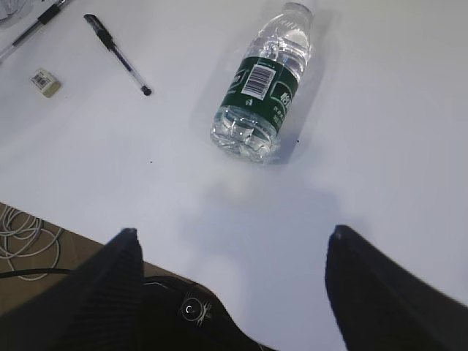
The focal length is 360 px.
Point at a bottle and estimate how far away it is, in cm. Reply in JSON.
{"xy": [249, 118], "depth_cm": 31.2}
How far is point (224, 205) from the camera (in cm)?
34.7
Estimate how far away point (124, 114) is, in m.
0.405
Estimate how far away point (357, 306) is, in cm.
9.4
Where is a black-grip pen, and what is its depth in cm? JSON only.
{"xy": [103, 34], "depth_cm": 44.1}
